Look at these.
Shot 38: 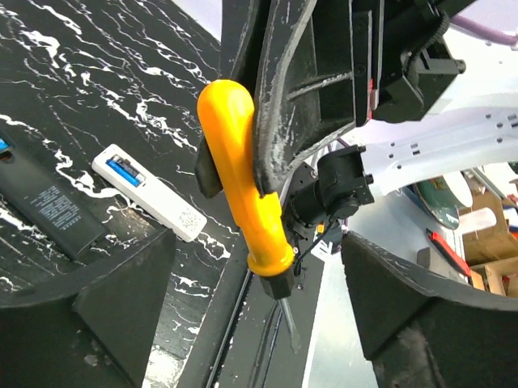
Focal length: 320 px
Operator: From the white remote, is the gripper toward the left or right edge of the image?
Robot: right
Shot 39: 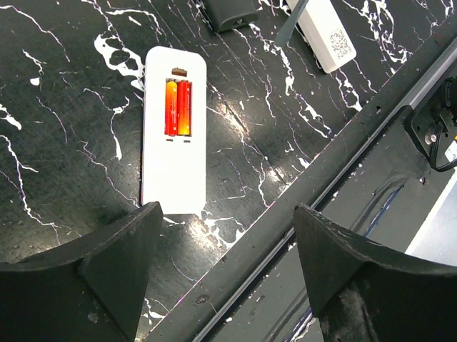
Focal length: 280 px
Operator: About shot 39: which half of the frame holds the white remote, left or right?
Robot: right
